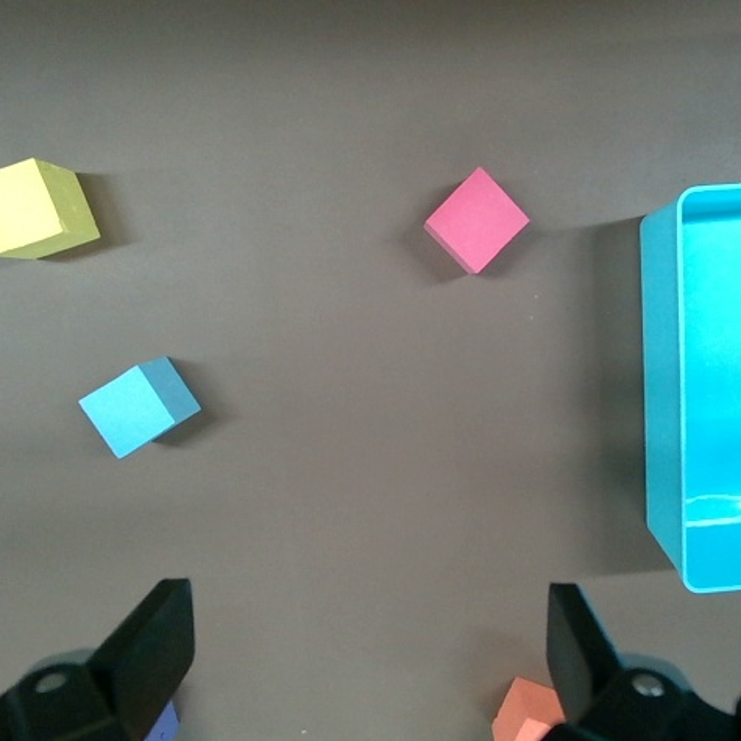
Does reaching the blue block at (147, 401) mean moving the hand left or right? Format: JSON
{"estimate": "left"}
